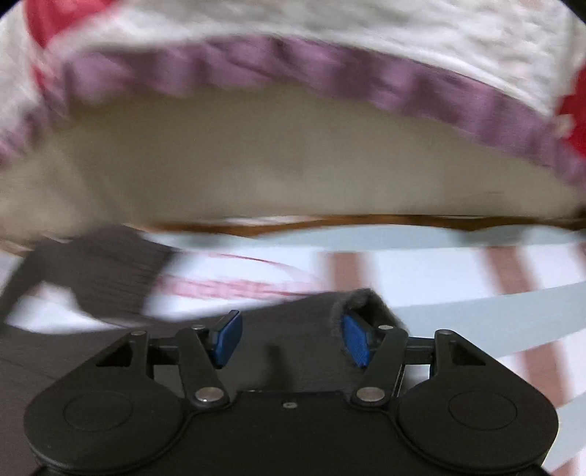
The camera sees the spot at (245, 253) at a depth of 26.3 centimetres.
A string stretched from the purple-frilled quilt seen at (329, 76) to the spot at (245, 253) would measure 17.6 centimetres.
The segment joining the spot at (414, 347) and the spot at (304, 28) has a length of 18.4 centimetres.
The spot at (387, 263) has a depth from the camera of 24.0 centimetres.
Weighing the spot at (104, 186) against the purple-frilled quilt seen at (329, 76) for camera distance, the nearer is the purple-frilled quilt seen at (329, 76).
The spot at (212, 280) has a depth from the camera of 24.6 centimetres.
